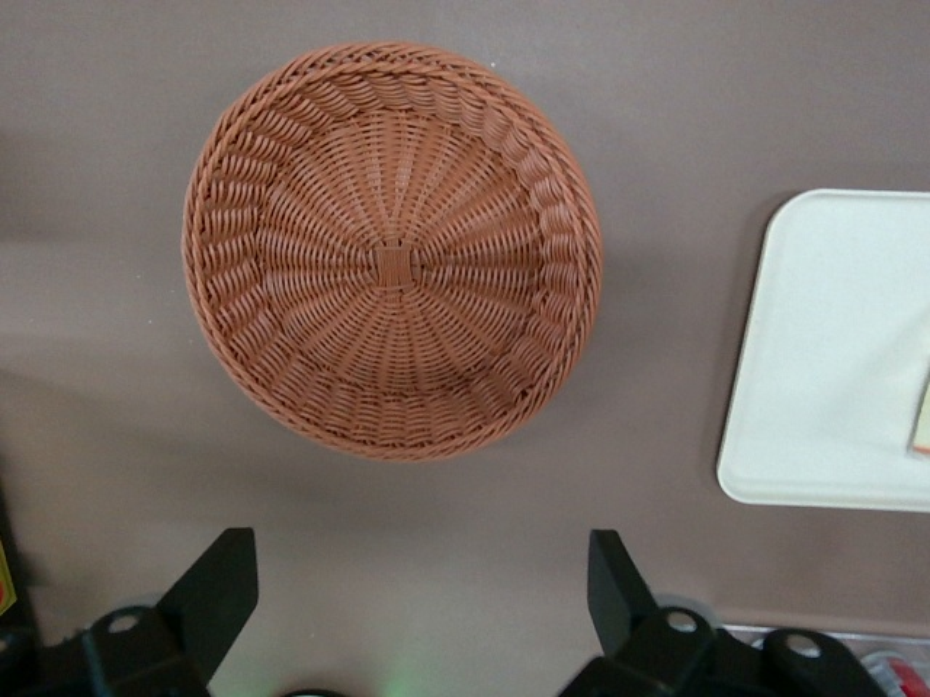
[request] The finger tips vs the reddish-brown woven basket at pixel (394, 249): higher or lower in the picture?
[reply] Lower
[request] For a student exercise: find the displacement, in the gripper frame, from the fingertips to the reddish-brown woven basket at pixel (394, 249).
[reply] Left: 1.7 in, up: 3.5 in, forward: 11.1 in
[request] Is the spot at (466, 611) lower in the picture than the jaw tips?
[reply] Yes
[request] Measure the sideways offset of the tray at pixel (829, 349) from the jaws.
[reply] Right: 12.0 in
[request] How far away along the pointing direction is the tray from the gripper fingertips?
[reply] 11.5 in
